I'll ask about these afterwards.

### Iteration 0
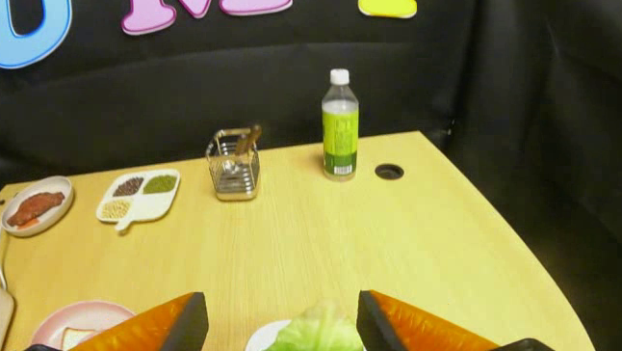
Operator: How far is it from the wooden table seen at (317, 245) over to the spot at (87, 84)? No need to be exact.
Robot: The real-world distance between the wooden table seen at (317, 245) and the spot at (87, 84) is approximately 640 mm.

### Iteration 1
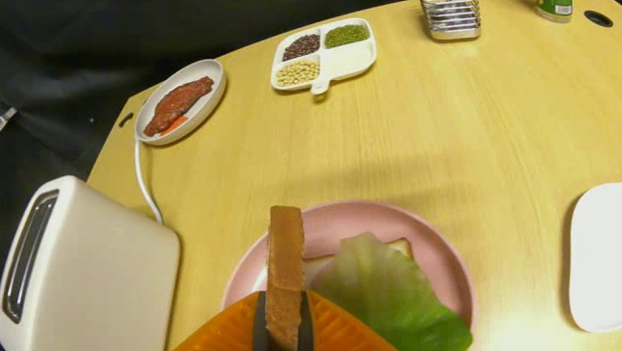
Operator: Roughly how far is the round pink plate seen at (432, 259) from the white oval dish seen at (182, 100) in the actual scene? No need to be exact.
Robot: The estimated distance from the white oval dish seen at (182, 100) to the round pink plate seen at (432, 259) is 491 mm.
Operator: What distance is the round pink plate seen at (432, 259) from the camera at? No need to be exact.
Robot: The distance from the camera to the round pink plate seen at (432, 259) is 224 mm.
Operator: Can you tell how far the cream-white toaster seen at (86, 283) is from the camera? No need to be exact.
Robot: The cream-white toaster seen at (86, 283) lies at roughly 200 mm from the camera.
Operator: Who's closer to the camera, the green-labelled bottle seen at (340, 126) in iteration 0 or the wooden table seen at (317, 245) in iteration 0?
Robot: Comparing how far the green-labelled bottle seen at (340, 126) in iteration 0 and the wooden table seen at (317, 245) in iteration 0 are from the camera, the nearer is the wooden table.
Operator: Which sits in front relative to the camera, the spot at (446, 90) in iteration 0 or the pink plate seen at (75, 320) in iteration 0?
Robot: In the depth comparison of the spot at (446, 90) in iteration 0 and the pink plate seen at (75, 320) in iteration 0, the closer one is the pink plate seen at (75, 320) in iteration 0.
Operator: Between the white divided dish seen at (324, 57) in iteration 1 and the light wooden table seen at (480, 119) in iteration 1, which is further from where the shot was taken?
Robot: Between the light wooden table seen at (480, 119) in iteration 1 and the white divided dish seen at (324, 57) in iteration 1, the one lying at greater depth is the white divided dish.
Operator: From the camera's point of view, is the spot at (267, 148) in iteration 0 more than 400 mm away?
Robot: yes
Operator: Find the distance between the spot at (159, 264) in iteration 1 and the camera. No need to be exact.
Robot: The camera is separated from the spot at (159, 264) in iteration 1 by 285 mm.
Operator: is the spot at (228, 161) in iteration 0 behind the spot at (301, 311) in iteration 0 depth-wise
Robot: yes
